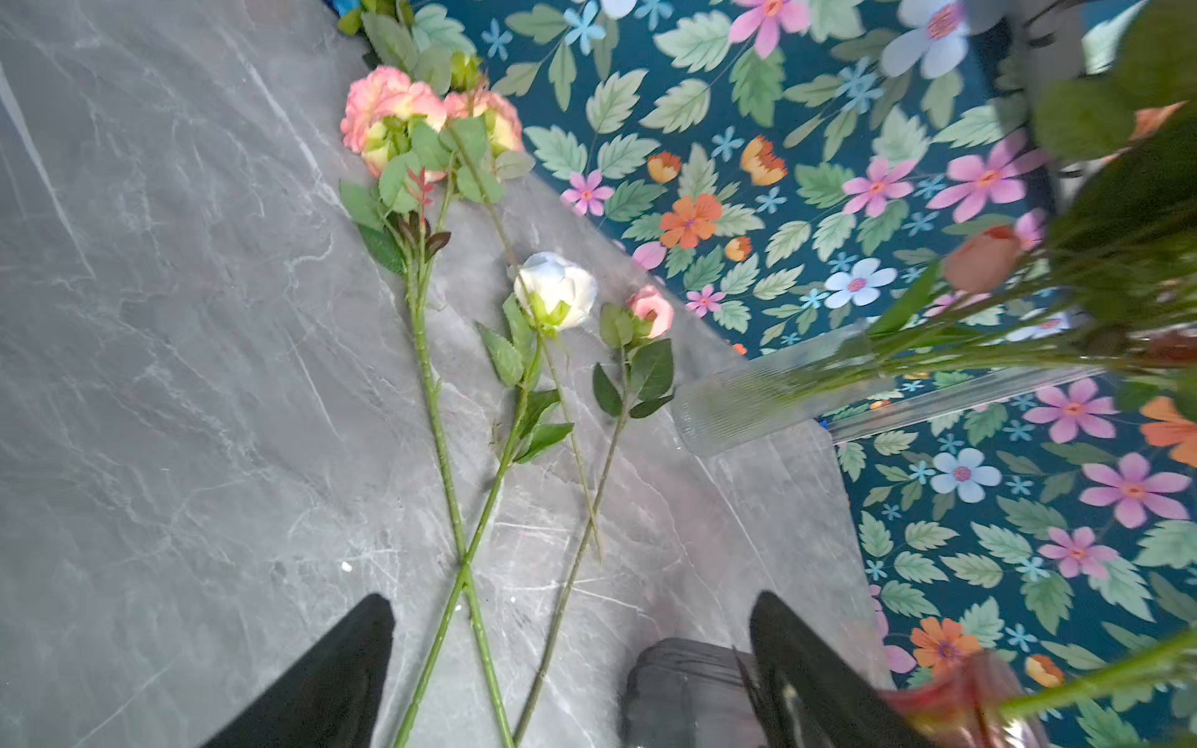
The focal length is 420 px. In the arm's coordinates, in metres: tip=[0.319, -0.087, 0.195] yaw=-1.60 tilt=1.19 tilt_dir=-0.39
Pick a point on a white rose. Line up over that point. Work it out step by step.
White rose: pixel (555, 278)
Where the gripper would land: (339, 642)
Error right in the image ≈ 0.080 m
Error up in the image ≈ 0.245 m
Image right, in the arm's axes = (cos(yaw), sin(yaw)) = (cos(-1.60), sin(-1.60)) = (-0.029, -1.000)
Image up, in the arm's axes = (-sin(yaw), cos(yaw)) = (1.000, -0.029)
Move = error right * image right + error up * image up = 0.080 * (-0.029, -1.000) + 0.245 * (1.000, -0.029) = (0.243, -0.087) m
Target = tip + move = (0.319, -0.087) + (0.243, -0.087) = (0.562, -0.174) m
Length of the move = sqrt(0.243^2 + (-0.087)^2) = 0.258 m
Lined up before the move (within 0.02 m)? 0.258 >= 0.02, so no
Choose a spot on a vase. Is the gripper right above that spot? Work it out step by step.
Vase: pixel (820, 375)
Where the gripper would land: (339, 642)
Error right in the image ≈ 0.321 m
Error up in the image ≈ 0.207 m
Image right, in the arm's axes = (cos(yaw), sin(yaw)) = (cos(-1.60), sin(-1.60)) = (-0.029, -1.000)
Image up, in the arm's axes = (-sin(yaw), cos(yaw)) = (1.000, -0.029)
Move = error right * image right + error up * image up = 0.321 * (-0.029, -1.000) + 0.207 * (1.000, -0.029) = (0.198, -0.327) m
Target = tip + move = (0.319, -0.087) + (0.198, -0.327) = (0.517, -0.414) m
Length of the move = sqrt(0.198^2 + (-0.327)^2) = 0.382 m
Lined up (within 0.02 m)? 0.382 >= 0.02, so no
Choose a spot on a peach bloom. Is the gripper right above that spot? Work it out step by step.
Peach bloom: pixel (650, 307)
Where the gripper would land: (339, 642)
Error right in the image ≈ 0.214 m
Error up in the image ≈ 0.298 m
Image right, in the arm's axes = (cos(yaw), sin(yaw)) = (cos(-1.60), sin(-1.60)) = (-0.029, -1.000)
Image up, in the arm's axes = (-sin(yaw), cos(yaw)) = (1.000, -0.029)
Move = error right * image right + error up * image up = 0.214 * (-0.029, -1.000) + 0.298 * (1.000, -0.029) = (0.292, -0.223) m
Target = tip + move = (0.319, -0.087) + (0.292, -0.223) = (0.611, -0.310) m
Length of the move = sqrt(0.292^2 + (-0.223)^2) = 0.367 m
Lined up (within 0.02 m)? 0.367 >= 0.02, so no
